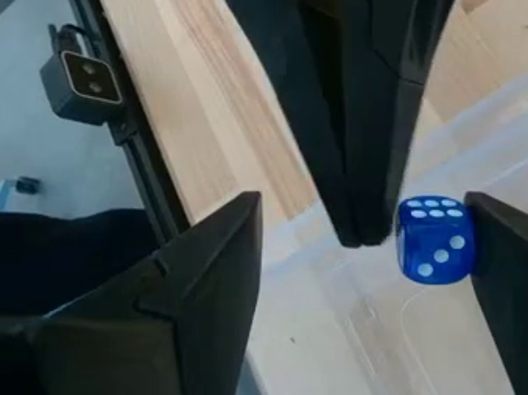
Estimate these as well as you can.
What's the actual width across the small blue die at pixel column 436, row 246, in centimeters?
1.5 centimetres.

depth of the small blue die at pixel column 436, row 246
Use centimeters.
10.2 centimetres.

